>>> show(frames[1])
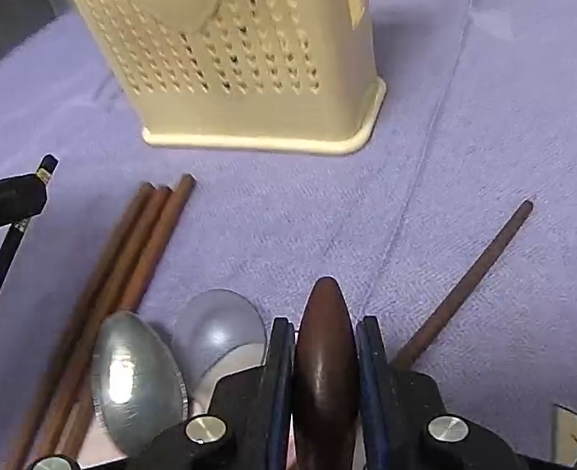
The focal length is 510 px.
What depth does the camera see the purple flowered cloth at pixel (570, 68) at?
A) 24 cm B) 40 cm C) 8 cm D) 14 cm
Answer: A)
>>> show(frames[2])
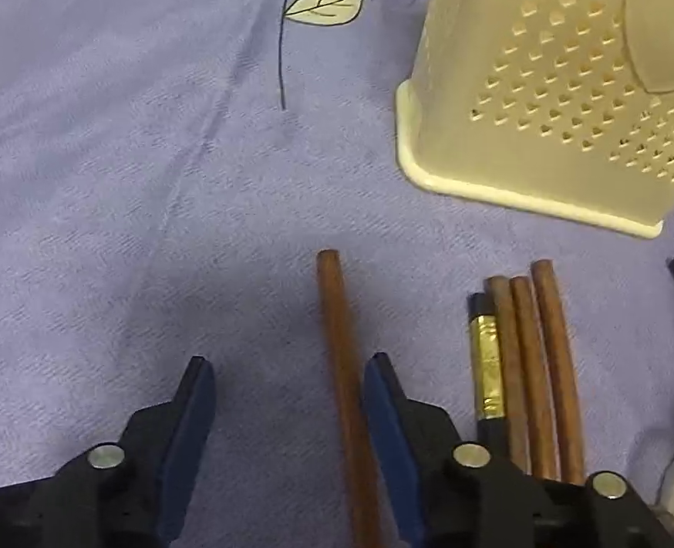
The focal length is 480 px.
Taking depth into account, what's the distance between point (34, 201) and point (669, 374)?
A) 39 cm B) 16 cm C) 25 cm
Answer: C)
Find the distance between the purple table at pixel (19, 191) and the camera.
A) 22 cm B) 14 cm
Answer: B)
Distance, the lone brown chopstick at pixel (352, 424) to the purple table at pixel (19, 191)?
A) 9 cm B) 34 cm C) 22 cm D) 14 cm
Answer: D)
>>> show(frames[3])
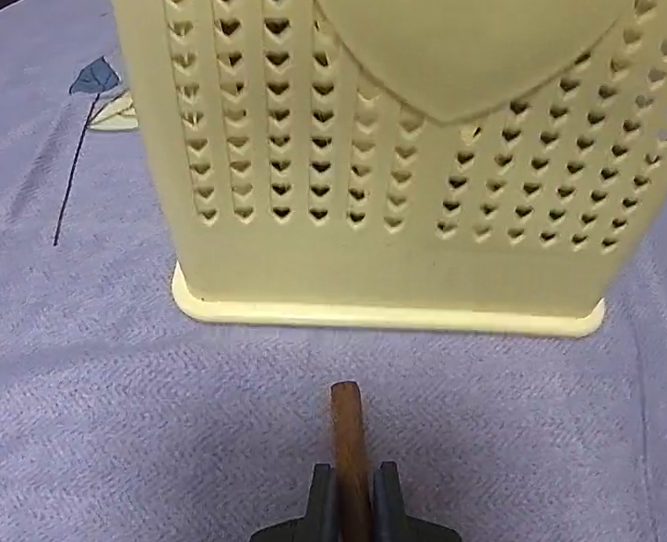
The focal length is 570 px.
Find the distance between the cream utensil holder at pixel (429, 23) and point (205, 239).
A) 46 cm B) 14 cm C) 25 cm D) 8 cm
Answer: D)
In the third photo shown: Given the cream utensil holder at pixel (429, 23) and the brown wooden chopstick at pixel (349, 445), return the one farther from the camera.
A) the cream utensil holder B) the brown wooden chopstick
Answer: B)
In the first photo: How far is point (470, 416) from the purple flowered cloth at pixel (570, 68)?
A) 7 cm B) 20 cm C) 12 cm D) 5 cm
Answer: B)
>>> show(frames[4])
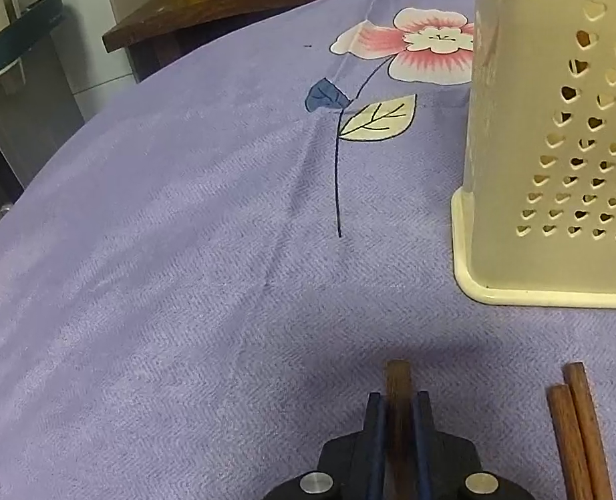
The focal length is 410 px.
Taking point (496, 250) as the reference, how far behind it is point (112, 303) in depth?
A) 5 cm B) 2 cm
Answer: A)
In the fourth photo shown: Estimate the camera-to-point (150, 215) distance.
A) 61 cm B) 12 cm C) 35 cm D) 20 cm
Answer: D)
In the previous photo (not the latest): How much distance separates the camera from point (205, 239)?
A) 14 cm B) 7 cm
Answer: A)
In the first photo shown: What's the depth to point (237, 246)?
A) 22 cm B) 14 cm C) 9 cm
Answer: A)
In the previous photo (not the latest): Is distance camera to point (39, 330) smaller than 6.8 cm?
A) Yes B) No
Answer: B)
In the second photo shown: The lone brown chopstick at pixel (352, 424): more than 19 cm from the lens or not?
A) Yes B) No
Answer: B)
